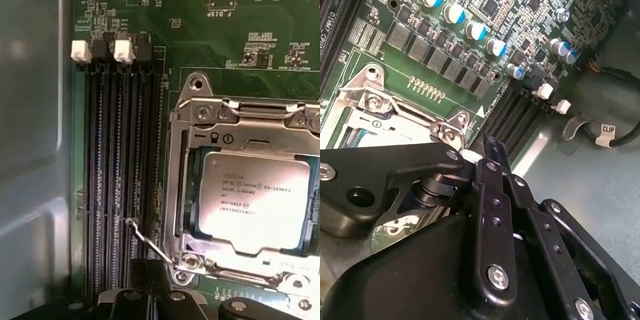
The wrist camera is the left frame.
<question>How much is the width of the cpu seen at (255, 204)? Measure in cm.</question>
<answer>4.3 centimetres</answer>
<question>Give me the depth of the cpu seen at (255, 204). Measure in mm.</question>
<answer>150 millimetres</answer>
